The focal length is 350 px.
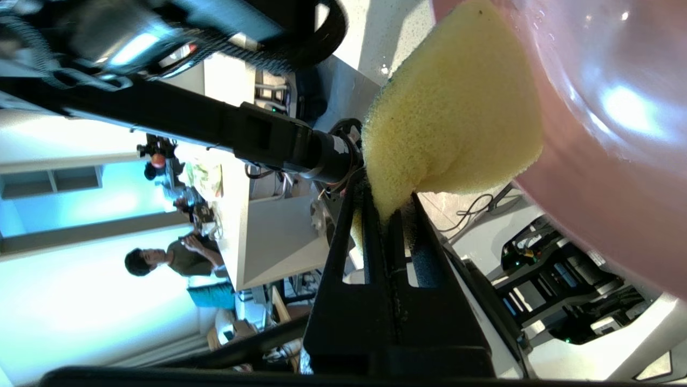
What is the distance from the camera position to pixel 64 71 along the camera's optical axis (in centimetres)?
21.1

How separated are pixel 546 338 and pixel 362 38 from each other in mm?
1016

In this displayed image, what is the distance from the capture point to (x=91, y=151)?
118.60 inches

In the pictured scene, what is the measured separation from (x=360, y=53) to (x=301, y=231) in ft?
5.79

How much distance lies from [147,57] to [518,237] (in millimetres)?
1114

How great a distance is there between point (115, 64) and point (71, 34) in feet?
0.07

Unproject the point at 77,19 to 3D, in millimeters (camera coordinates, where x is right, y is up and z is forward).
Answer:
(-133, 87, 173)

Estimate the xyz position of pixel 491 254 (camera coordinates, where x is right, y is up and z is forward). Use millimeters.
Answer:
(492, -203, 1146)

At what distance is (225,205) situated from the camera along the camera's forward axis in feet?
5.45

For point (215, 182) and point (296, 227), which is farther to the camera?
point (296, 227)

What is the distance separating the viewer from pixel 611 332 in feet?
2.84

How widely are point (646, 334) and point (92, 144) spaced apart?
370.6cm

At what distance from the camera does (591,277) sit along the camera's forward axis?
0.92 m

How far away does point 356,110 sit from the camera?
2138mm

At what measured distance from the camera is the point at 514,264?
3.586 ft

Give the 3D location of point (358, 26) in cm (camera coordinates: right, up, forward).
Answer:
(2.4, 27.2, 56.6)

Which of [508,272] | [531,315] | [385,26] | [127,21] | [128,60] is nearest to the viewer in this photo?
[127,21]

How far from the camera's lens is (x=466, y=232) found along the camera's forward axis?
48.41 inches

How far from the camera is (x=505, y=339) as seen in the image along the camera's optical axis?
0.46 meters

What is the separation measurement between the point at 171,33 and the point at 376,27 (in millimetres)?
444

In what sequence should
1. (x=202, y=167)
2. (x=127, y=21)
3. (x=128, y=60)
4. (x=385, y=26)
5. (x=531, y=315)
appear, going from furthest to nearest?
1. (x=202, y=167)
2. (x=531, y=315)
3. (x=385, y=26)
4. (x=128, y=60)
5. (x=127, y=21)

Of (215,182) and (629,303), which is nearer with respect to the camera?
(629,303)

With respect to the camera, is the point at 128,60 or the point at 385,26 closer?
the point at 128,60
